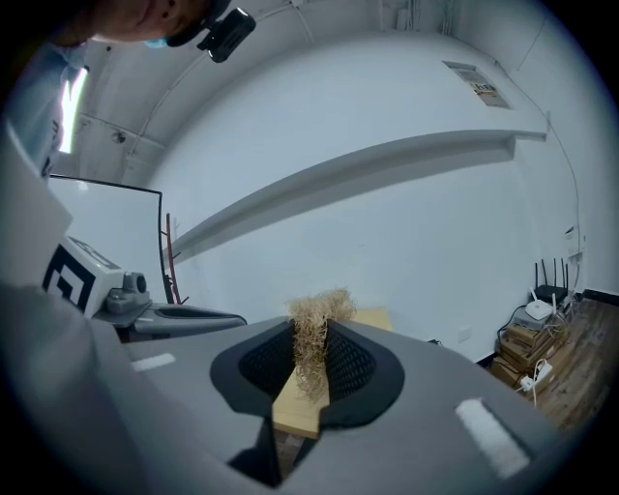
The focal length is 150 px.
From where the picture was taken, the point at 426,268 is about 59.4 centimetres away.
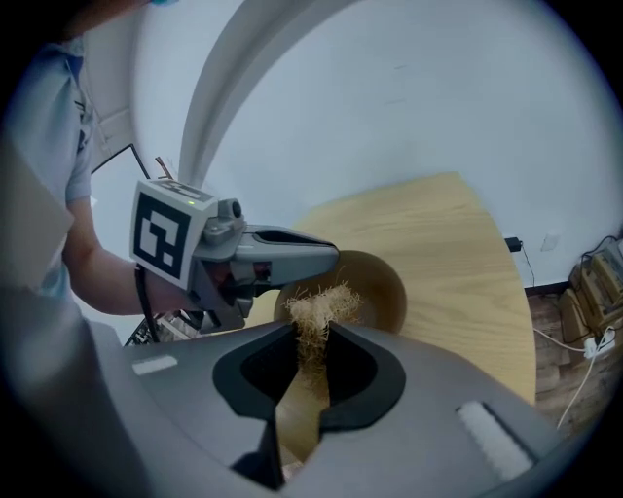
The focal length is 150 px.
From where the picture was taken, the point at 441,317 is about 10.4 centimetres away.
